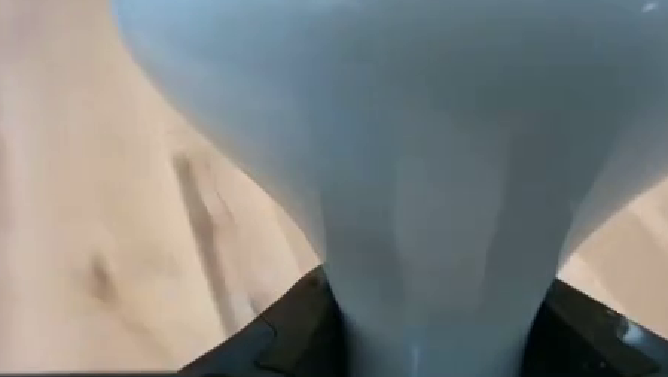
Q1. The spot at (604, 310) — depth? A rough figure will do.
A1. Close to 74 millimeters.

Q2. How far does the spot at (515, 152) lie from the point of view of this shot? A rough figure will do.
A2. The spot at (515, 152) sits about 54 millimeters away.

Q3. Tell me the distance from the viewpoint to the spot at (345, 336). A rough figure will do.
A3. 84 millimeters.

Q4. Range to the spot at (500, 257)? A rough figure will do.
A4. I'd estimate 64 millimeters.

Q5. What depth would a depth sensor at the camera report for the spot at (75, 304)? A rough figure will do.
A5. About 253 millimeters from the camera.

Q6. depth from camera for the spot at (271, 207)
A rough figure will do.
A6. That's 270 millimeters.

